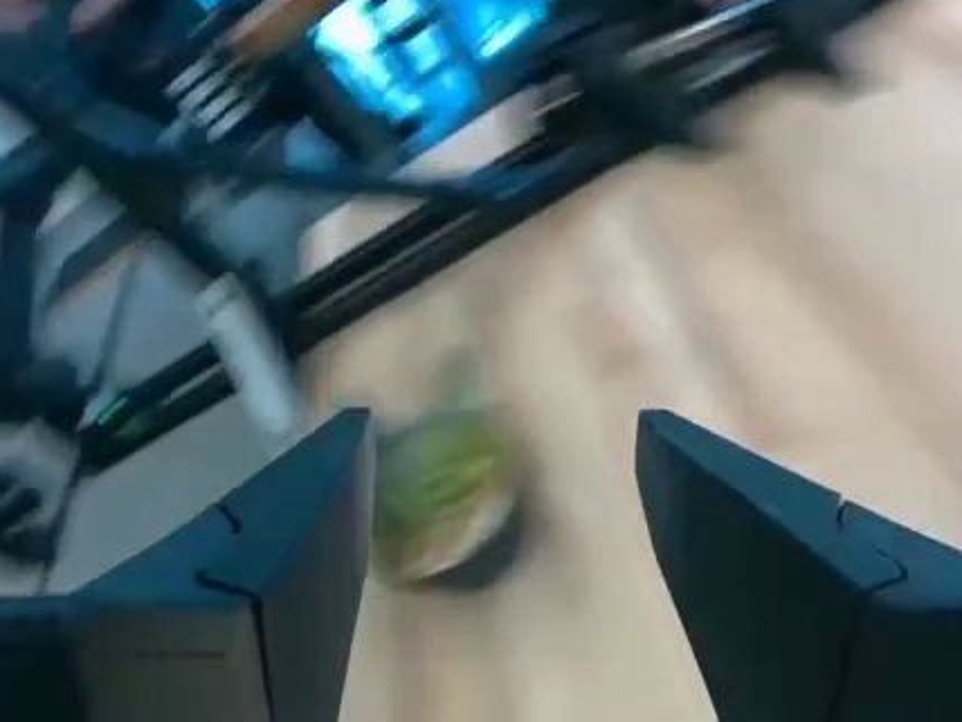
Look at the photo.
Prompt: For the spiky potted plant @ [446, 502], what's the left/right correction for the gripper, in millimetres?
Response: Left: 16 mm.

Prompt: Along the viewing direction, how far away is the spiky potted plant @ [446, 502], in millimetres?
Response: About 390 mm.

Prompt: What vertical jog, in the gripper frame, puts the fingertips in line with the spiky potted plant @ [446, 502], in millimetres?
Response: Down: 173 mm.

